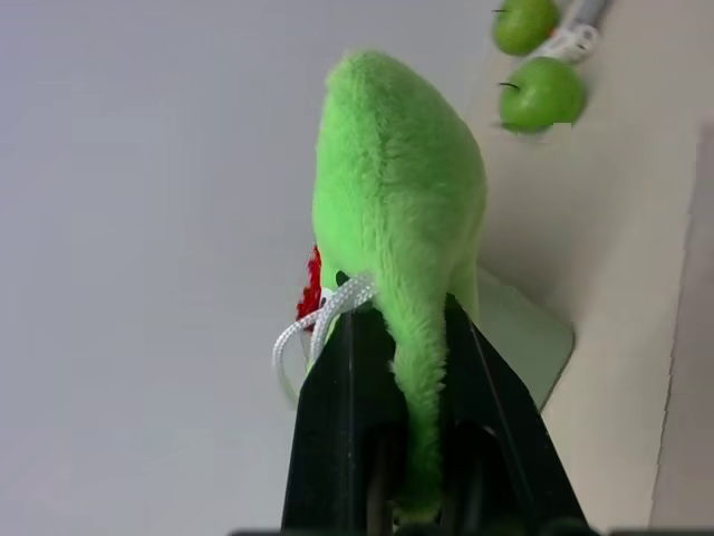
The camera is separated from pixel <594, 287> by 361mm.
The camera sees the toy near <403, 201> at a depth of 75mm.
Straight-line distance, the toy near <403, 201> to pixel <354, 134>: 15mm.
